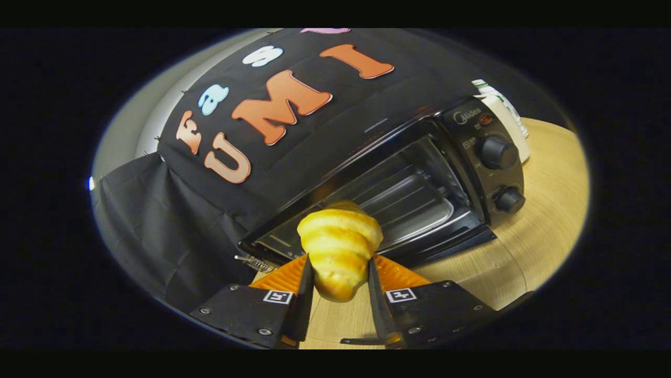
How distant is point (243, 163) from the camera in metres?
0.78

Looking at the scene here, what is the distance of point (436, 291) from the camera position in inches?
2.44

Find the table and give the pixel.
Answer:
(545, 220)

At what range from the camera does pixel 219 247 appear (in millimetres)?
889

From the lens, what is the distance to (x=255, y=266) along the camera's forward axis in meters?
0.54

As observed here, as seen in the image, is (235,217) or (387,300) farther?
(235,217)

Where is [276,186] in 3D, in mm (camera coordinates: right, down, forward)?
(-334, -59, 851)

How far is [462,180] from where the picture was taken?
12.2 cm

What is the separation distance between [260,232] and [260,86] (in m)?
0.76

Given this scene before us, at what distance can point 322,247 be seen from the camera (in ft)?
0.40

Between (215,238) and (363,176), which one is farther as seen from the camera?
(215,238)

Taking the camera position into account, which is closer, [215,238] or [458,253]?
[458,253]

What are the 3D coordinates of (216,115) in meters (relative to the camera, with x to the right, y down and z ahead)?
(-0.643, -0.482, 0.623)

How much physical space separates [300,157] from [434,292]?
2.528ft

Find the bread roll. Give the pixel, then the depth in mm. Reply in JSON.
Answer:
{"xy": [340, 246], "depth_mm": 119}

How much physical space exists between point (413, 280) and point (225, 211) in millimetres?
1230

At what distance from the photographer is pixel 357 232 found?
13.0 cm

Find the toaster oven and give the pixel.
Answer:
(419,172)

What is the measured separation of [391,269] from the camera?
0.343ft

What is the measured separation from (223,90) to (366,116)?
747 mm
